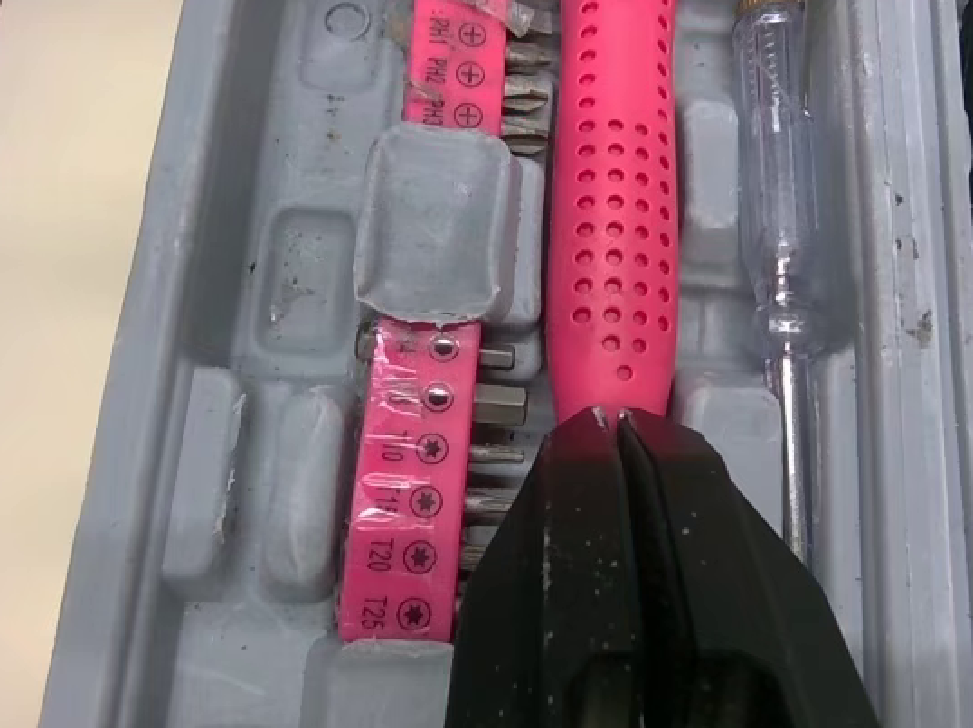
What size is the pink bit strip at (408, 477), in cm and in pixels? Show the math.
Real span ~ 4.5 cm
Edges: (394, 637), (422, 324)
Span in pixels = sqrt((422 - 394)**2 + (637 - 324)**2) = 314 px
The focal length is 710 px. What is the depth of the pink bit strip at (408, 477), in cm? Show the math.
Distance from the camera = focal length * real span / span in pixels = 710 * 4.5 / 314 = 10.2 cm
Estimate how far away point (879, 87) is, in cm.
12.1
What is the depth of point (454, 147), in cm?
11.2
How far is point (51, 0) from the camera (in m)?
0.131
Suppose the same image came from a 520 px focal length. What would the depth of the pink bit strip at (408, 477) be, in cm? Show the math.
Distance from the camera = focal length * real span / span in pixels = 520 * 4.5 / 314 = 7.5 cm
